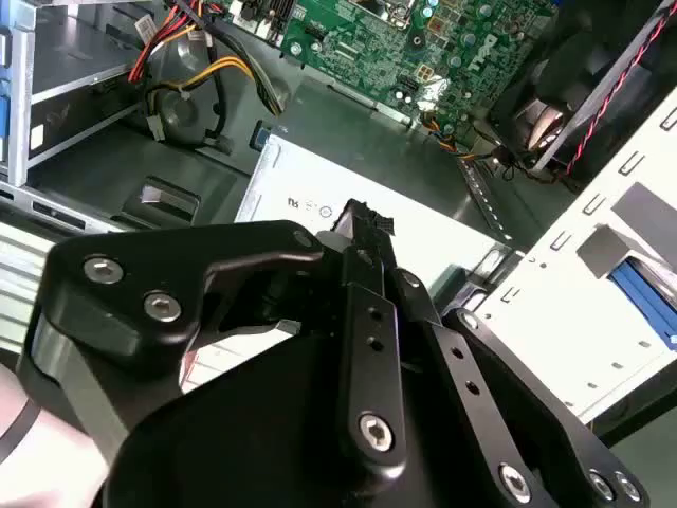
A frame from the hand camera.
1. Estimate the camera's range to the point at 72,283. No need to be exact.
About 7 centimeters.
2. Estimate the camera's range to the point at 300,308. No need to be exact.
About 11 centimeters.
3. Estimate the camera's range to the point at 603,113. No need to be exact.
About 18 centimeters.
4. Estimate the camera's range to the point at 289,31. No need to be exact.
About 29 centimeters.
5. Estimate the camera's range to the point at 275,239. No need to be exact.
About 11 centimeters.
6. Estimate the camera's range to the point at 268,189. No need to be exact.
About 21 centimeters.
